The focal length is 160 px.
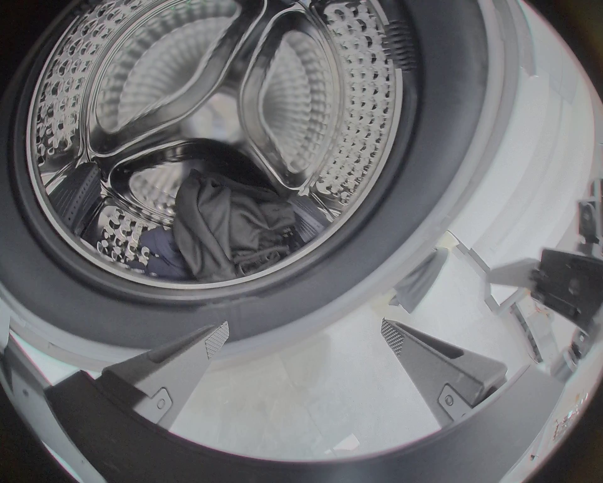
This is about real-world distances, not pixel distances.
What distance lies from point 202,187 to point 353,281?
19.6cm

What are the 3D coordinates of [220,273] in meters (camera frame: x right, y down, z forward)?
(-0.094, 0.038, 0.174)

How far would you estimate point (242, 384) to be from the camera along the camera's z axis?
309 mm

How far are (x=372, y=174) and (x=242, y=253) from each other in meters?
0.174

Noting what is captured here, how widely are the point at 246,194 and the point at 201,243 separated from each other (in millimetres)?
82

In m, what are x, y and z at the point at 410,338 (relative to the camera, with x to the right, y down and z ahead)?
(0.056, 0.050, 0.067)

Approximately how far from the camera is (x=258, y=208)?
0.670 ft

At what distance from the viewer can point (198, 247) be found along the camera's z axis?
0.536 ft

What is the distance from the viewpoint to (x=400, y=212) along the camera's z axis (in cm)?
13.1

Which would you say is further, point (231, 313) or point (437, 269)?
point (437, 269)

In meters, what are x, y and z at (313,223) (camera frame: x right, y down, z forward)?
(0.017, -0.024, 0.218)

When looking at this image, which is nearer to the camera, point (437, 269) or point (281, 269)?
point (281, 269)

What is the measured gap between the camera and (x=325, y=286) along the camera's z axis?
0.579 ft

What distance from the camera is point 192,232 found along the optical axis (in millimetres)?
160

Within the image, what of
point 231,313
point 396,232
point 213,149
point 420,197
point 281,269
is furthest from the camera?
point 213,149

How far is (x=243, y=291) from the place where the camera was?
0.185 metres

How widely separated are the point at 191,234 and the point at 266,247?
0.093 metres

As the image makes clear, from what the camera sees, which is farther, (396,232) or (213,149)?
(213,149)

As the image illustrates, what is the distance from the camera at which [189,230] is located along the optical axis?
6.26 inches

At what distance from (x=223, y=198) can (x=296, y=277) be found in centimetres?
12.7

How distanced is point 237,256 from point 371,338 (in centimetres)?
56.0

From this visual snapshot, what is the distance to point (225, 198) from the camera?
0.567 ft

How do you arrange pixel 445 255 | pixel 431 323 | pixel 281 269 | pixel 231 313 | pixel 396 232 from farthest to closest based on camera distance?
pixel 431 323, pixel 445 255, pixel 281 269, pixel 231 313, pixel 396 232
